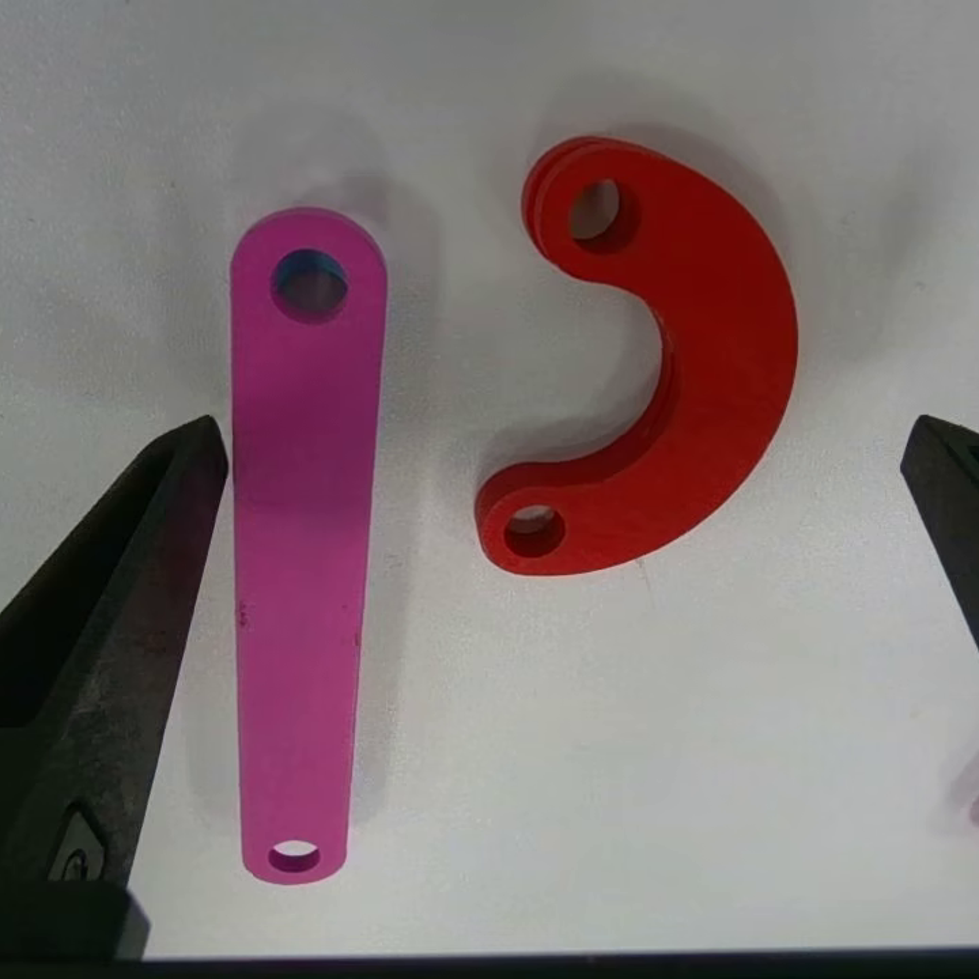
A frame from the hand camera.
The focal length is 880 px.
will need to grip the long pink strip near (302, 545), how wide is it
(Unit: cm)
2.0 cm.

